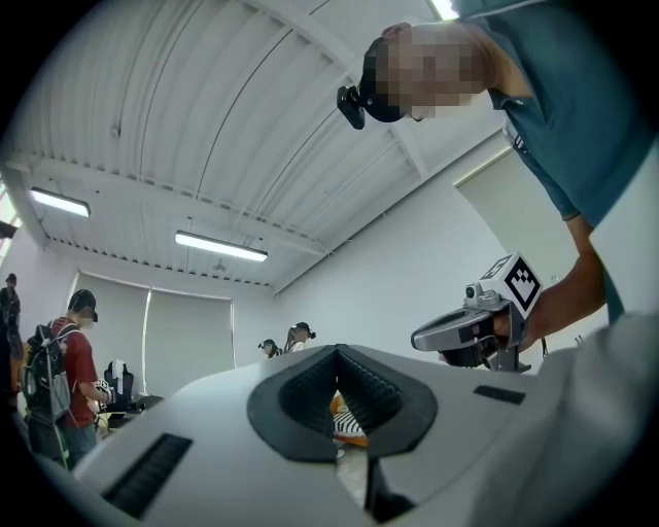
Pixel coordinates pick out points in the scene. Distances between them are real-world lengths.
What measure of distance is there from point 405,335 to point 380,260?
97.5 cm

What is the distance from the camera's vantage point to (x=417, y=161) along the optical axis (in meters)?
1.382

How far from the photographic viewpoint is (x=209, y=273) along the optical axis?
2628 mm

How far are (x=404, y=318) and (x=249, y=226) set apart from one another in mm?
2147

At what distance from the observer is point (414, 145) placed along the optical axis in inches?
48.21

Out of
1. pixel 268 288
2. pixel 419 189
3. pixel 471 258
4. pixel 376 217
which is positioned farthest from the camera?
pixel 268 288

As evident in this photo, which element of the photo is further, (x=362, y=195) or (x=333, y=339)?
(x=333, y=339)

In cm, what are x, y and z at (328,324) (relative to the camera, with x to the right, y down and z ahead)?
(-7.1, 96.6, 243.8)

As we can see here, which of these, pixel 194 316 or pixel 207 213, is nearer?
pixel 207 213

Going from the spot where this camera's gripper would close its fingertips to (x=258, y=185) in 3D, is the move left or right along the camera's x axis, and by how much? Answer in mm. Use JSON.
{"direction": "left", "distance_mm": 800}

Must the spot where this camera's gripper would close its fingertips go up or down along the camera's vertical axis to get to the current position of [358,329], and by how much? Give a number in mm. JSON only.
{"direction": "down", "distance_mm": 841}

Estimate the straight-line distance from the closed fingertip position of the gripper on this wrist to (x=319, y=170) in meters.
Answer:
1.731

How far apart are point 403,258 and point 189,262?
3.421 m

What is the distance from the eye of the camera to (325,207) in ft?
6.449

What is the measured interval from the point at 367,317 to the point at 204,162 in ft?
8.307

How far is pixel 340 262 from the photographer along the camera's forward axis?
2506 mm

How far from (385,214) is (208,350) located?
153.21 inches

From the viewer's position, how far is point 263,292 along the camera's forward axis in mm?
3540

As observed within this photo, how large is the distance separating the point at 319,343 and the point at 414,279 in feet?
6.121

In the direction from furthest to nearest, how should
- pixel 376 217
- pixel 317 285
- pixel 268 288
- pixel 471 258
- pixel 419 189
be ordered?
pixel 268 288 > pixel 317 285 > pixel 376 217 > pixel 419 189 > pixel 471 258

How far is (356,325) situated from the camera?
2.091 m

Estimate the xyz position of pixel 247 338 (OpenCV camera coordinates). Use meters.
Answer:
(-1.805, 1.530, 2.859)

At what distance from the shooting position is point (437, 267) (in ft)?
4.960

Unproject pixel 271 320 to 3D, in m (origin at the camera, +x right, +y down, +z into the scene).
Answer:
(-1.452, 1.290, 3.384)

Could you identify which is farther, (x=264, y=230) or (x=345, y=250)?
(x=345, y=250)

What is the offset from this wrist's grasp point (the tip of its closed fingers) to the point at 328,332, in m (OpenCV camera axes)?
(-0.079, 1.043, 2.296)

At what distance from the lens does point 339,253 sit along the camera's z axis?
2.550 meters
